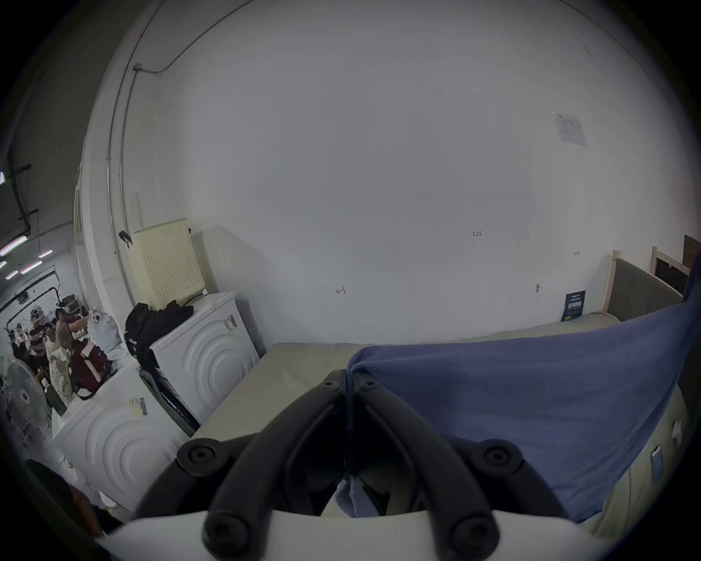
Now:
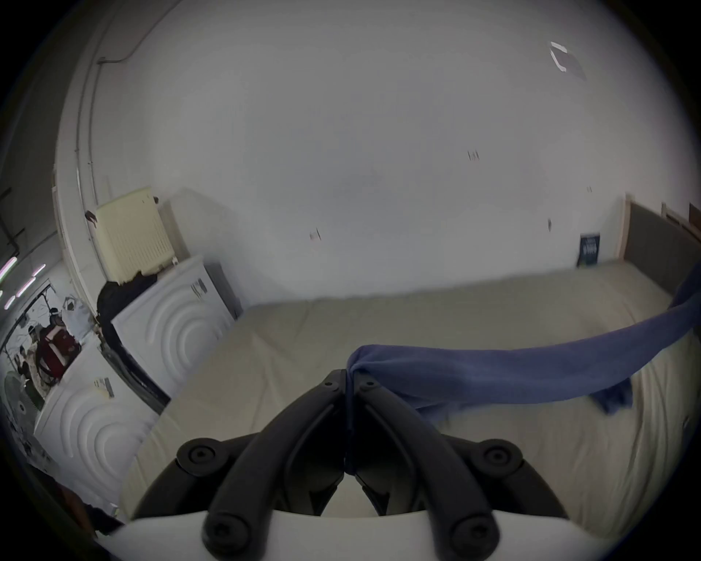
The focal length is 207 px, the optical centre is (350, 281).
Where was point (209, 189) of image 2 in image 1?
[246, 233]
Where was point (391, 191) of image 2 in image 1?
[410, 264]
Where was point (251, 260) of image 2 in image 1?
[279, 303]
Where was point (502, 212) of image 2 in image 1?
[499, 283]
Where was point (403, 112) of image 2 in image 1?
[428, 197]
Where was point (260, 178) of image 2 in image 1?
[297, 236]
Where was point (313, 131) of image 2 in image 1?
[350, 204]
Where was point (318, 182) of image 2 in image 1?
[350, 249]
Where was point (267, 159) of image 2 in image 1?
[305, 220]
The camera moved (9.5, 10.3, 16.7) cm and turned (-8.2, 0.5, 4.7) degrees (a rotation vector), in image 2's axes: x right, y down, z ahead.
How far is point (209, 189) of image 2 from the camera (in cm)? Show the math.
Match in image 1: (246, 233)
Lens distortion: too large to triangulate
Depth by eye ≈ 80.5 cm
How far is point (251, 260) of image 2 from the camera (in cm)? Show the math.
Match in image 1: (279, 303)
Lens distortion: too large to triangulate
Depth by eye ≈ 96.8 cm
